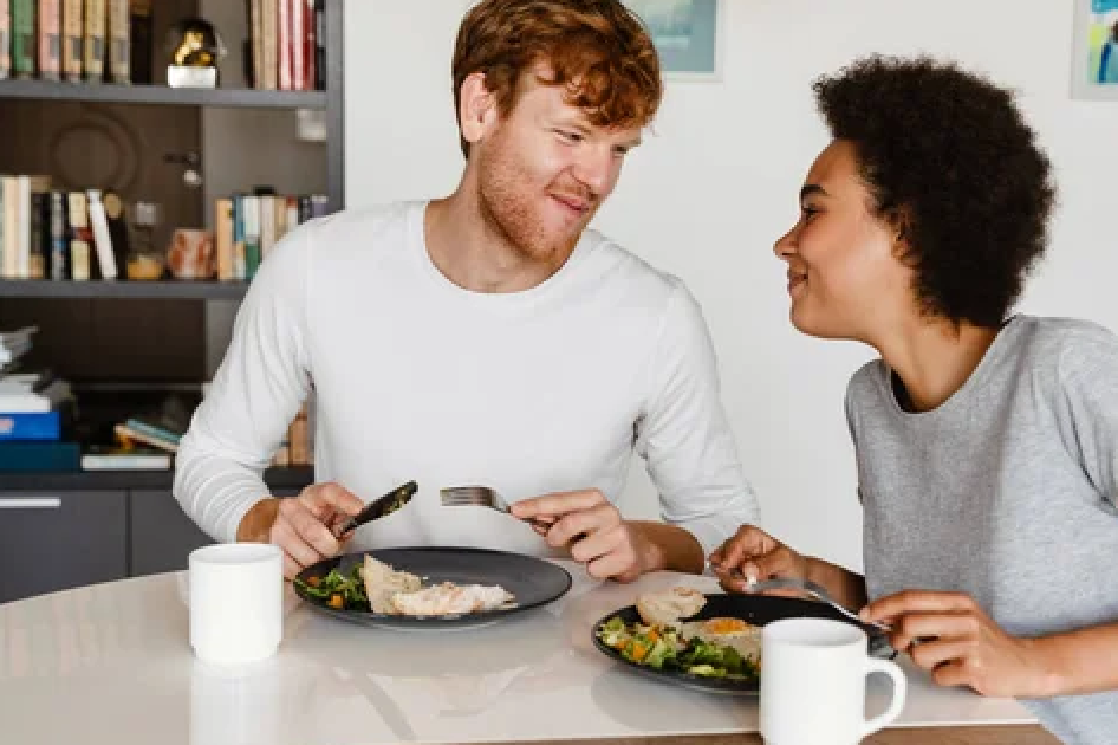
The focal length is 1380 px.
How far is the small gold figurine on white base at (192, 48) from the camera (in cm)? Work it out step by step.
Edges: (194, 17), (194, 88)
Real size ≈ 16.5 cm
Apparent size = 88 - 17 = 71 px
Distance = focal length * real size / apparent size = 1380 * 16.5 / 71 = 320.7 cm
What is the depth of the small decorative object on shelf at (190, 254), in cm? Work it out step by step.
Edges: (190, 228), (190, 280)
Real size ≈ 12.1 cm
Apparent size = 280 - 228 = 52 px
Distance = focal length * real size / apparent size = 1380 * 12.1 / 52 = 321.1 cm
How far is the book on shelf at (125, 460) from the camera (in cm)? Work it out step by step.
Edges: (80, 460), (172, 460)
Real size ≈ 20.7 cm
Apparent size = 172 - 80 = 92 px
Distance = focal length * real size / apparent size = 1380 * 20.7 / 92 = 310.5 cm
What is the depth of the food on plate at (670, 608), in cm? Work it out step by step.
Edges: (637, 612), (706, 600)
Real size ≈ 6.9 cm
Apparent size = sqrt((706 - 637)^2 + (612 - 600)^2) = 70 px
Distance = focal length * real size / apparent size = 1380 * 6.9 / 70 = 136.0 cm
